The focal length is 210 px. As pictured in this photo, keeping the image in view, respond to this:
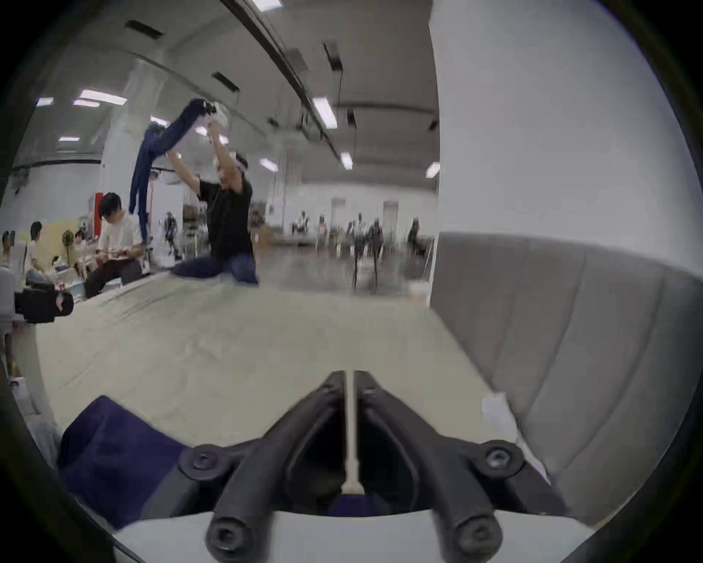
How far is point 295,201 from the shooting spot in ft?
28.561

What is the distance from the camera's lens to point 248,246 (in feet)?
4.754

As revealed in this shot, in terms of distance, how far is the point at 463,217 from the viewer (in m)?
0.894

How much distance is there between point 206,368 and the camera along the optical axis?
412mm

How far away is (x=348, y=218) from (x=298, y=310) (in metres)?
8.449

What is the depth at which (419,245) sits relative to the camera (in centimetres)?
675.9

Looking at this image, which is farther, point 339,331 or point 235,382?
point 339,331

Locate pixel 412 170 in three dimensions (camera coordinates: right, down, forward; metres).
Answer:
(2.707, -4.938, 8.188)

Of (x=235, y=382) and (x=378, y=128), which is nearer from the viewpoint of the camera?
(x=235, y=382)

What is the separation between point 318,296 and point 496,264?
0.805 meters

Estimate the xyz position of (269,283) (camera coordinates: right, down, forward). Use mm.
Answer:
(-1237, 15, 2996)

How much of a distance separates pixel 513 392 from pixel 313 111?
5.655m

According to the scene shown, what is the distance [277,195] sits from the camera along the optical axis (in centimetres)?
873.1

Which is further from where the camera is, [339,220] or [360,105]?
[339,220]

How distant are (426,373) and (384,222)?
28.876 ft

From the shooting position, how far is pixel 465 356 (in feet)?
1.886

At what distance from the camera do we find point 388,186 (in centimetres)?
836.5
